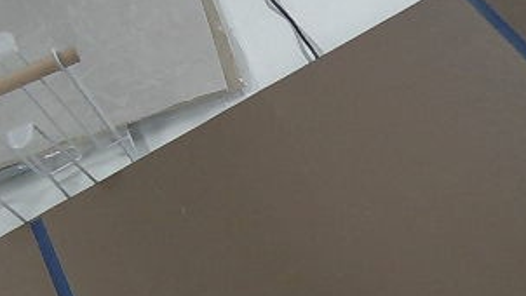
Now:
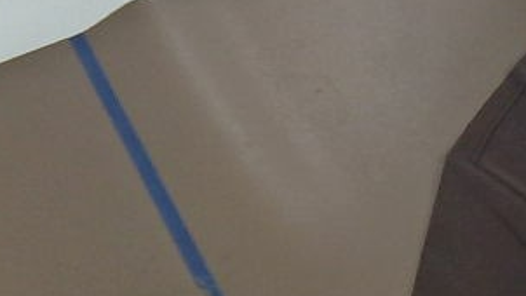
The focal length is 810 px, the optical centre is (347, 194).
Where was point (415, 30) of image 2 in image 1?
out of view
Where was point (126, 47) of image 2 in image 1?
out of view
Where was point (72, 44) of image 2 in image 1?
out of view
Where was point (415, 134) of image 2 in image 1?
out of view
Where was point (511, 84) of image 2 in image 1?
out of view
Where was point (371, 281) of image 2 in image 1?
out of view
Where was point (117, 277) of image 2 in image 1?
out of view
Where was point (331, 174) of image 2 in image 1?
out of view
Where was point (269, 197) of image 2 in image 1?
out of view
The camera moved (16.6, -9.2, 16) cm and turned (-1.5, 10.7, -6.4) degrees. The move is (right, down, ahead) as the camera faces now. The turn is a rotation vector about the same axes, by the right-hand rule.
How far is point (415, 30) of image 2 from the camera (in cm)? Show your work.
Same point in image 1: out of view, so can't triangulate
Depth by eye ≈ 55.5 cm
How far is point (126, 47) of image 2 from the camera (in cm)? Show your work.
Same point in image 1: out of view, so can't triangulate
Depth by eye ≈ 53.1 cm
